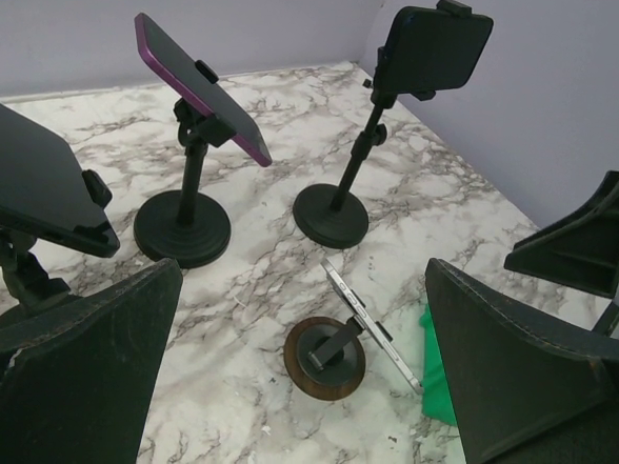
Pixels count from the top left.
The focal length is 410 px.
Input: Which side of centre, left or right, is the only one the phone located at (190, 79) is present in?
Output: Left
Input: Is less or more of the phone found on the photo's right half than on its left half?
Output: Less
